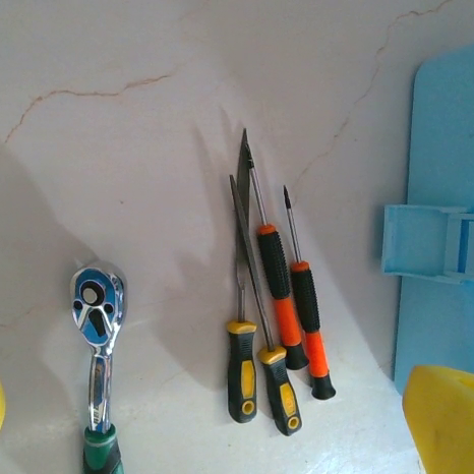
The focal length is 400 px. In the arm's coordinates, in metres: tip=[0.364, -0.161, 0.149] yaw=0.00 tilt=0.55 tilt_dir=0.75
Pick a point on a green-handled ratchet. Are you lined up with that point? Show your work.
Green-handled ratchet: at (98, 311)
Going straight down, the gripper lands at: (107, 292)
Gap right in the image ≈ -0.005 m
Gap up in the image ≈ -0.009 m
Image right, in the arm's axes = (cos(yaw), sin(yaw)) = (cos(0.00), sin(0.00)) = (1.000, 0.000)
Image up, in the arm's axes = (-sin(yaw), cos(yaw)) = (0.000, 1.000)
Move = gap right · image right + gap up · image up = -0.005 · (1.000, 0.000) + (-0.009) · (0.000, 1.000) = (-0.005, -0.009) m
Goal = tip + move = (0.364, -0.161) + (-0.005, -0.009) = (0.359, -0.170) m
Length of the move = √((-0.005)² + (-0.009)²) = 0.010 m
Lined up (within 0.02 m)? 0.010 < 0.02, so yes
